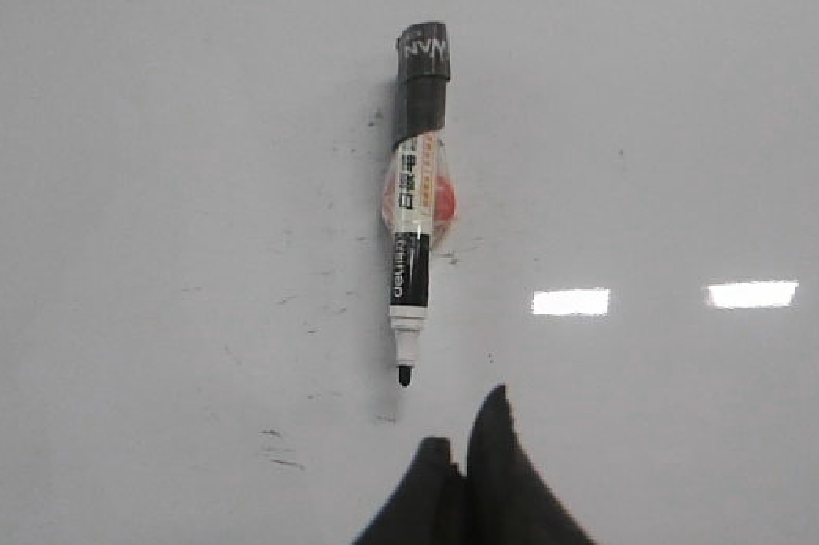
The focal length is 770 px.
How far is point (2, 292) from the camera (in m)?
0.319
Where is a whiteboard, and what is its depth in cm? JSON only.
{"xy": [755, 131], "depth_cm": 31.9}
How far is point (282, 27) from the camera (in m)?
0.330
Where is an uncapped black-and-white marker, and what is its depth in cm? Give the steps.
Location: (412, 193)
Edge pixels: (410, 379), (424, 23)
Size in pixels = sqrt((424 - 410)^2 + (379 - 23)^2) = 356 px
Actual size: about 13.7 cm
Depth = focal length * actual size / size in pixels = 770 * 13.7 / 356 = 29.6 cm
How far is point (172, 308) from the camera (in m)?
0.316
